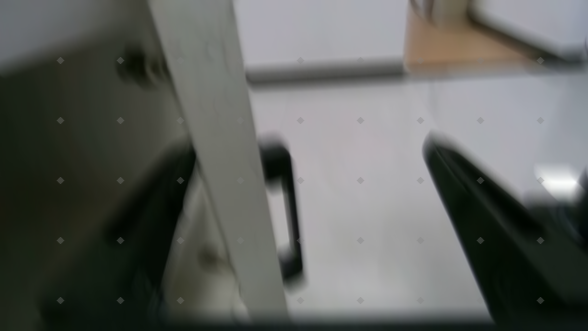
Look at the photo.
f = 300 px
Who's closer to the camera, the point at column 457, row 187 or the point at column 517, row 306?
The point at column 517, row 306.
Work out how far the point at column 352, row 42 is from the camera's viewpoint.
1757 millimetres.
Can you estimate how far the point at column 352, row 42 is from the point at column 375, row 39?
133 millimetres.
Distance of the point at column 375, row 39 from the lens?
1735 millimetres.
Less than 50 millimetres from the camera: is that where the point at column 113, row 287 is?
No.
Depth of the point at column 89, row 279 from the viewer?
66 millimetres.
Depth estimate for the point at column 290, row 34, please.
1707 millimetres.
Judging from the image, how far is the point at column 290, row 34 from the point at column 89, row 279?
1825 millimetres.
